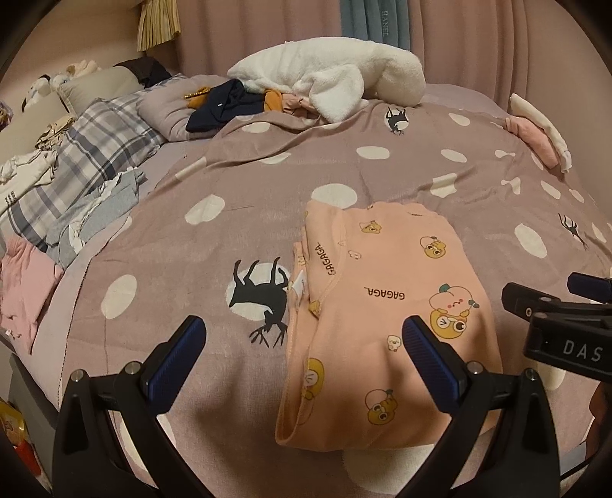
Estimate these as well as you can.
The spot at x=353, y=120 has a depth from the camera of 19.3 inches.
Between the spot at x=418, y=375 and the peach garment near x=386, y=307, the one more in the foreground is the spot at x=418, y=375.
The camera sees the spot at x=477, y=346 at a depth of 5.0 inches.
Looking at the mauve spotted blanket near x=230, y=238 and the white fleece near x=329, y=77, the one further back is the white fleece.
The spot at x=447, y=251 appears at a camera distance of 7.4 inches.
